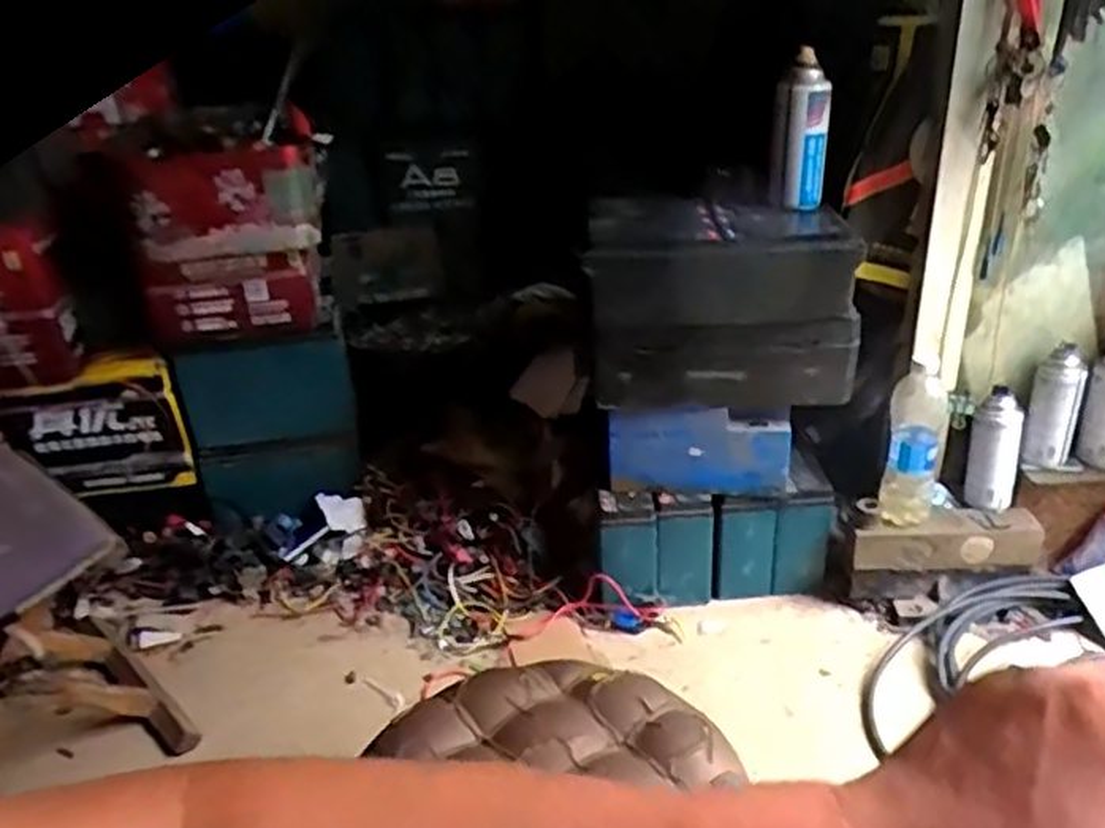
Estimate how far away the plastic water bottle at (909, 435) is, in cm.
118.2
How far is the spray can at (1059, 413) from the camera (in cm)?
120.2
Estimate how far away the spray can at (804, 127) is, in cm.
114.7
